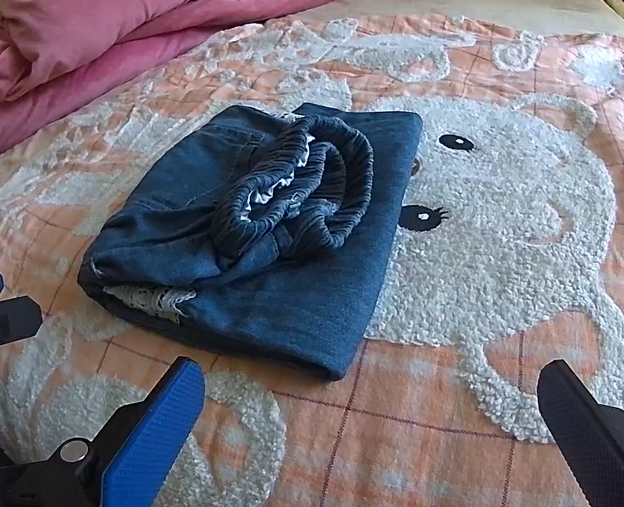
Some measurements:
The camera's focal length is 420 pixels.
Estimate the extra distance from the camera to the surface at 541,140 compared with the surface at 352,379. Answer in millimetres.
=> 116
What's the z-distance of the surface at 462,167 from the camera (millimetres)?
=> 302
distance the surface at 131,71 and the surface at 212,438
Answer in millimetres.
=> 703
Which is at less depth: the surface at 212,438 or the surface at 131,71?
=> surface at 212,438
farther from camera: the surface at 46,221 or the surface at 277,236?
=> surface at 46,221
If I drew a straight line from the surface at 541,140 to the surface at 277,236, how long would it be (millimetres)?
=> 255
